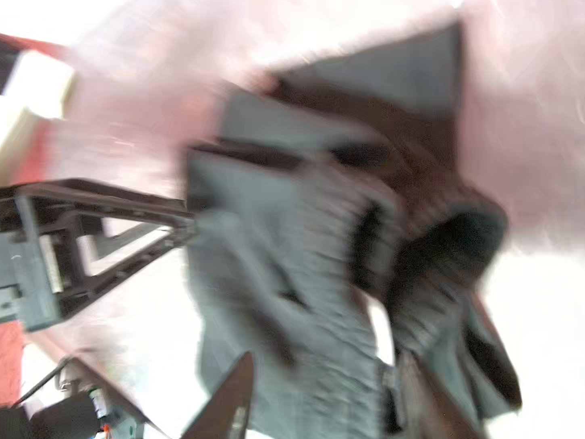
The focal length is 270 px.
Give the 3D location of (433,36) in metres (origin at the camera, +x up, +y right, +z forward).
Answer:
(0.121, 0.100, 0.179)

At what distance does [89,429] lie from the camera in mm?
393

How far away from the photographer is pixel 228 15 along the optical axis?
0.964ft

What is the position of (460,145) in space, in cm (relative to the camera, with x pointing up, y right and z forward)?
(4.7, 11.4, 17.1)

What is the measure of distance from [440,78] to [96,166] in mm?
493

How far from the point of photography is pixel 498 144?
158 mm

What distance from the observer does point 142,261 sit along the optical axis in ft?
0.58

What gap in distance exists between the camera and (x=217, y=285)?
0.685ft

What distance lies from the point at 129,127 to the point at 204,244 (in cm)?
27.4

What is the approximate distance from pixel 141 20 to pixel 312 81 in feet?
0.99

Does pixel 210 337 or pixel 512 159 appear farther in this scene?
pixel 210 337

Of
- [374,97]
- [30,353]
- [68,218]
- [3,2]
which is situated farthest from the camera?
[30,353]

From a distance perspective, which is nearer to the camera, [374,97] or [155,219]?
[155,219]

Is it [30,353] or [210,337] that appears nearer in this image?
[210,337]

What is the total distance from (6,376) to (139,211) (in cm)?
69.9

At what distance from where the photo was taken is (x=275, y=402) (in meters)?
0.17

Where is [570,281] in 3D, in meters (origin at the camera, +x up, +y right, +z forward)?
(-0.034, 0.161, 0.140)

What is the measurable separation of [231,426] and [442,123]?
0.19m

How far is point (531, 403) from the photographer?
0.496 feet

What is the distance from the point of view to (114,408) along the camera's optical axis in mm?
405

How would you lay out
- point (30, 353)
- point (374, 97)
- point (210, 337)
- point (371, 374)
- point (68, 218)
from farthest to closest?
point (30, 353)
point (210, 337)
point (374, 97)
point (68, 218)
point (371, 374)

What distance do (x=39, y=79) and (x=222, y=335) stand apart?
0.19 meters

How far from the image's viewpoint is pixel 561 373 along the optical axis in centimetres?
14.3
